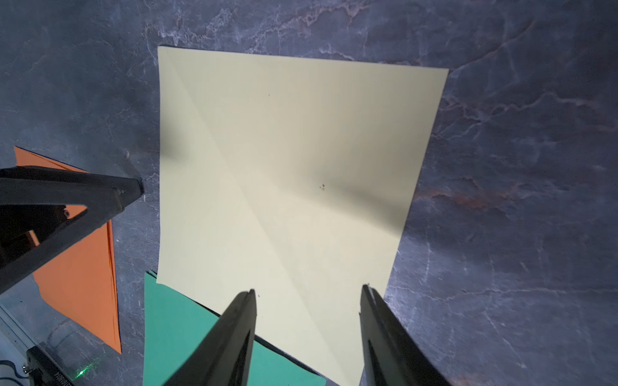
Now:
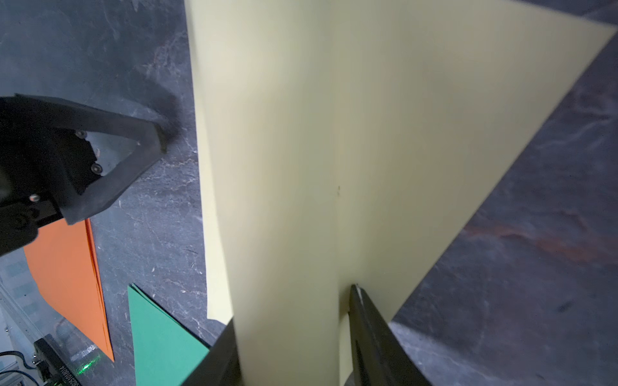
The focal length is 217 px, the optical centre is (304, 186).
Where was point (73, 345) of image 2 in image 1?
[73, 346]
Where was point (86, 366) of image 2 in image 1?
[87, 366]
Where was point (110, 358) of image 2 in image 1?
[117, 351]
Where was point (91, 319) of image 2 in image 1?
[100, 314]
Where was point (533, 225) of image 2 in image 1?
[450, 187]
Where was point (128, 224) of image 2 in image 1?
[150, 216]
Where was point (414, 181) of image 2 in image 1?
[378, 164]
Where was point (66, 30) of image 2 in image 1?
[109, 56]
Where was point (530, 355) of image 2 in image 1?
[456, 276]
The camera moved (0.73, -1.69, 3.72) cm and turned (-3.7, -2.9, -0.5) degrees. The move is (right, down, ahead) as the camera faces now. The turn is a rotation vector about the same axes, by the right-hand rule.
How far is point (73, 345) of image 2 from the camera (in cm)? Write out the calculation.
In image 1: (73, 346)
Lens distortion: small, but non-square pixels can throw off triangulation
Depth ≈ 30.1 cm
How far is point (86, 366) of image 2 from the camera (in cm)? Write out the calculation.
In image 1: (87, 366)
Lens distortion: small, but non-square pixels can throw off triangulation
Depth ≈ 29.6 cm
